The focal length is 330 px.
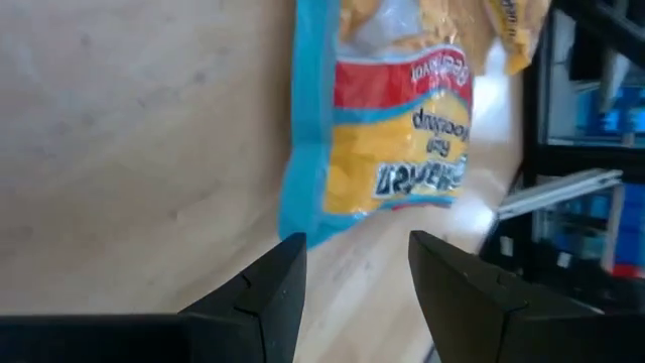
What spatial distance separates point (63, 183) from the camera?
0.08 meters

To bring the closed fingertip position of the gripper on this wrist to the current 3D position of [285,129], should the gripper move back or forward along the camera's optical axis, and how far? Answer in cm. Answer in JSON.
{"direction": "forward", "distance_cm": 2.2}

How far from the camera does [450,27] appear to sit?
13.7cm

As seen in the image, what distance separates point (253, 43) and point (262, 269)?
8.1 centimetres

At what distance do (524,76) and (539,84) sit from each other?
0.069 feet

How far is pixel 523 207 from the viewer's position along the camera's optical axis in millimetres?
403

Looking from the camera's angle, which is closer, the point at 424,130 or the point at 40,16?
the point at 40,16

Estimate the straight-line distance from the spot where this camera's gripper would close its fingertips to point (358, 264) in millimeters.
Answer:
80

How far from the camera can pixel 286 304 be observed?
7.7 cm

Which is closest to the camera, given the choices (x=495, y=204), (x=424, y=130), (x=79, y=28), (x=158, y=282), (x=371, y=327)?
(x=79, y=28)

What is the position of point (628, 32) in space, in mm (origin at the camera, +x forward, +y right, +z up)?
(323, 302, 152)

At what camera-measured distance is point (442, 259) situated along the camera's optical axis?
8.2cm

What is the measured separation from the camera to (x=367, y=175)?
0.375ft

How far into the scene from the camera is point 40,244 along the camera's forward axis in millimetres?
79

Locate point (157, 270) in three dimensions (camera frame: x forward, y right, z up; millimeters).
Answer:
(101, -52, -27)

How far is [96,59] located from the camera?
82 millimetres

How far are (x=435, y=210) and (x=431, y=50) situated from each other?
0.15 meters

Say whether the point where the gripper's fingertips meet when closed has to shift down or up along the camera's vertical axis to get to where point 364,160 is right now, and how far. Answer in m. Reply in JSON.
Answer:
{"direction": "up", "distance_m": 0.027}

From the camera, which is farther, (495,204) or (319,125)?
(495,204)

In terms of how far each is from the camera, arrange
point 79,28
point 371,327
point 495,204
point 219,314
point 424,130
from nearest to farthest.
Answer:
point 219,314
point 79,28
point 424,130
point 371,327
point 495,204

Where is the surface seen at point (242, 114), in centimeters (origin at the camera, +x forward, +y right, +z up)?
(11.6, -2.9, 2.5)

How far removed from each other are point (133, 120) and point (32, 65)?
0.076 feet

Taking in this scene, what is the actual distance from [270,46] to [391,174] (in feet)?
0.21

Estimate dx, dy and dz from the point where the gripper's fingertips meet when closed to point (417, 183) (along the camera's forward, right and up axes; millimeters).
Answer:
(35, 31, 20)

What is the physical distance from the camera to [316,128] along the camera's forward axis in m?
0.11
